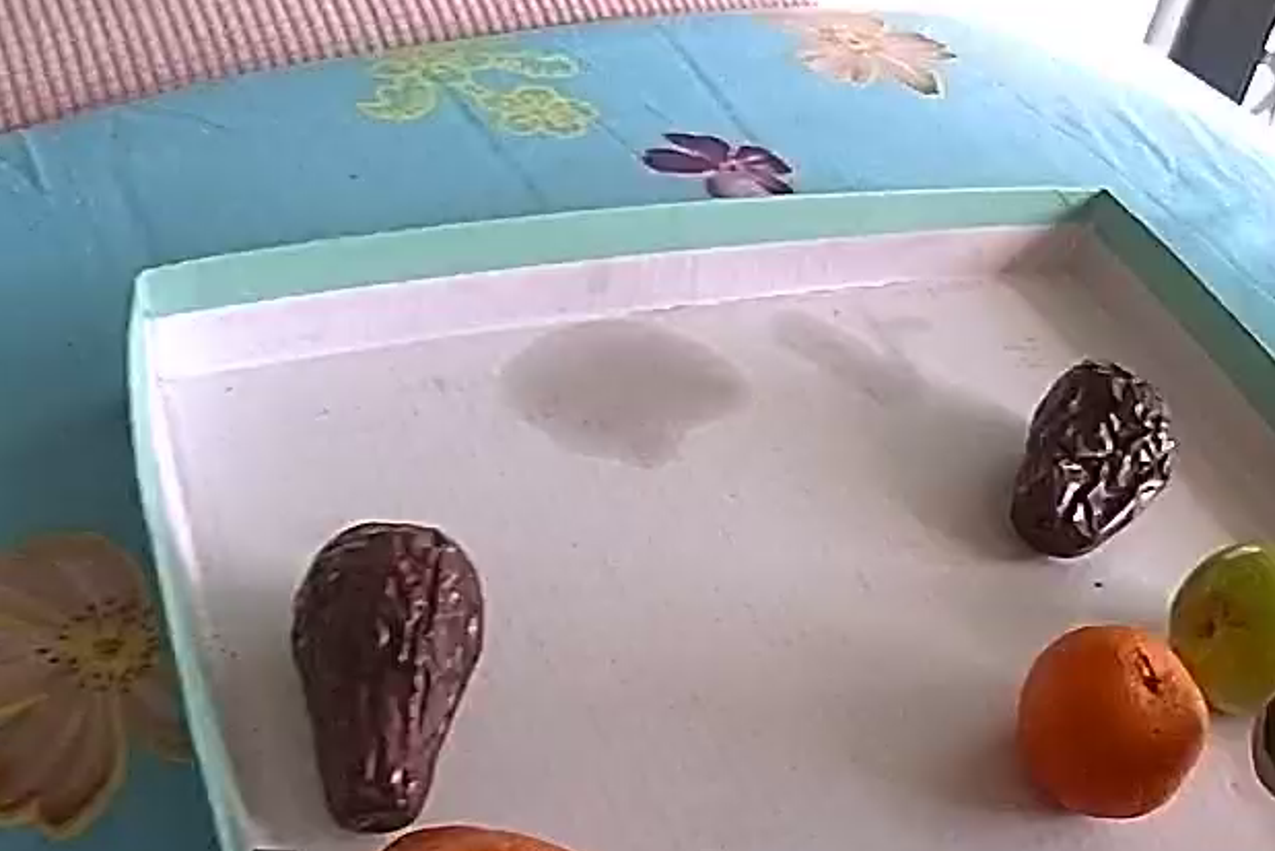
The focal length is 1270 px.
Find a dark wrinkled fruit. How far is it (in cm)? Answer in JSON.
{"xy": [392, 613], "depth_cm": 21.6}
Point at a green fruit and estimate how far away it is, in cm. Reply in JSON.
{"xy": [1261, 613], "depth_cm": 23.0}
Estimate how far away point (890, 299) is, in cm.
34.1
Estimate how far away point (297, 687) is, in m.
0.24
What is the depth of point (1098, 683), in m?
0.22
